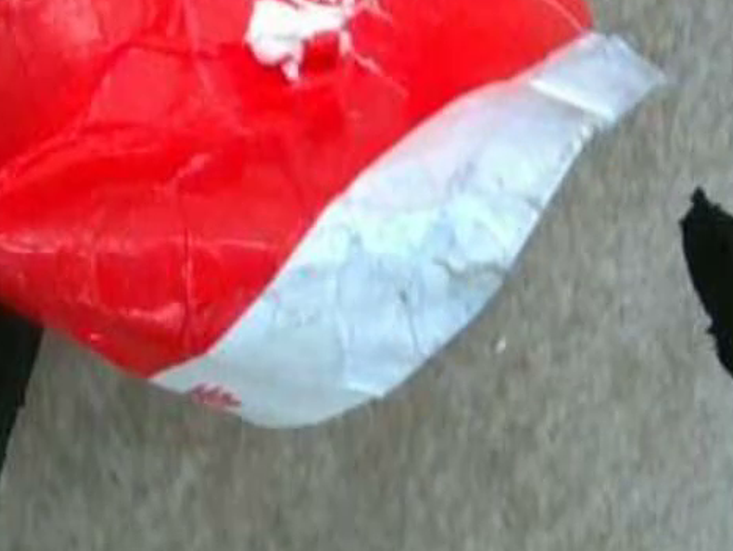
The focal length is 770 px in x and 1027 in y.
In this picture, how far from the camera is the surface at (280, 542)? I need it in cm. 19.3 cm.
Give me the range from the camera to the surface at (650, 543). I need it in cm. 30.7 cm.
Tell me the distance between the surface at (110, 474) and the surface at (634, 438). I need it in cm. 19.8 cm.
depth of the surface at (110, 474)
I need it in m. 0.161 m.
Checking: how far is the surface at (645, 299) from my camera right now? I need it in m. 0.277 m.
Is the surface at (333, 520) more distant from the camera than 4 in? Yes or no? Yes.
